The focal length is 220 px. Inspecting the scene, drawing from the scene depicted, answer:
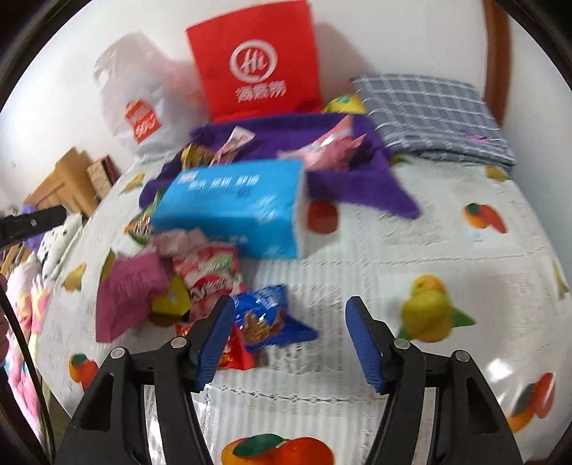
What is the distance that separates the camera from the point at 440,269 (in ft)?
0.575

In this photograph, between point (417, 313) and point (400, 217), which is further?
point (400, 217)

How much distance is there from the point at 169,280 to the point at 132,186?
333mm

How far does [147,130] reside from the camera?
0.360m

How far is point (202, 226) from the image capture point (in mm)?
189

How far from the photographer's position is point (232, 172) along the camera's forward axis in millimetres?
211

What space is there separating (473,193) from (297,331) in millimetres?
305

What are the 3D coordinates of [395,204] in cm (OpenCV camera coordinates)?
(11.5, -4.2, 21.8)

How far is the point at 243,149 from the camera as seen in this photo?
0.357 metres

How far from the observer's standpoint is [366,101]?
322mm

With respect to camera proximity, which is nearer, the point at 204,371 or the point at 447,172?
the point at 204,371

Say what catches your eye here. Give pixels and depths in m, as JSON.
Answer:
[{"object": "folded grey checked cloth", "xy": [433, 114], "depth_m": 0.309}, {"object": "blue packet", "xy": [264, 314], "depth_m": 0.149}]

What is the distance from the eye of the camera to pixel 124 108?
1.013ft

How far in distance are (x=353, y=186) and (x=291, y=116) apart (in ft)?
0.758

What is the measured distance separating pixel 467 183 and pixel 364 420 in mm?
336

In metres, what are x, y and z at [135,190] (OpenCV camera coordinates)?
(-0.315, -0.106, 0.356)

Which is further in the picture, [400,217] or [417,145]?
[417,145]

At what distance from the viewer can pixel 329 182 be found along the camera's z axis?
23.2 cm
